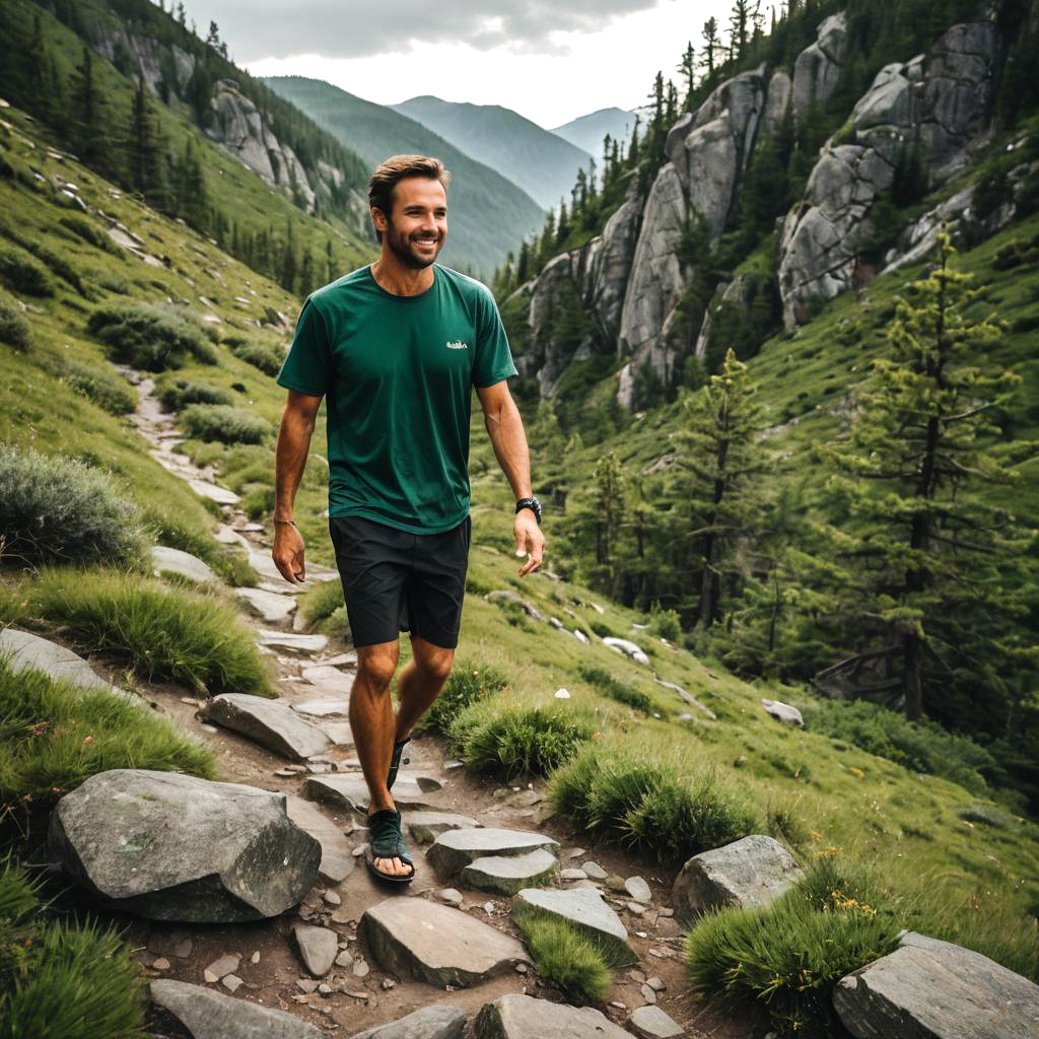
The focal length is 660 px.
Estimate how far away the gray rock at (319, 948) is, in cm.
313.9
